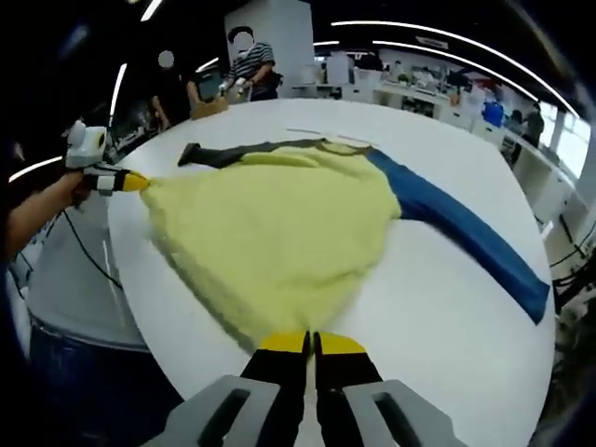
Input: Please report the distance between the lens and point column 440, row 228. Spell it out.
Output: two hundred thirty-one millimetres
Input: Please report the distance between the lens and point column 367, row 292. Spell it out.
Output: one hundred eighty-four millimetres
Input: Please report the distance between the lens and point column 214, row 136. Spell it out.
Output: six hundred thirteen millimetres
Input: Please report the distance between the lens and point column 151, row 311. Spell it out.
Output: one hundred seventy-six millimetres
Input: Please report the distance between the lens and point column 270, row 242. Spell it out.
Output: two hundred thirteen millimetres
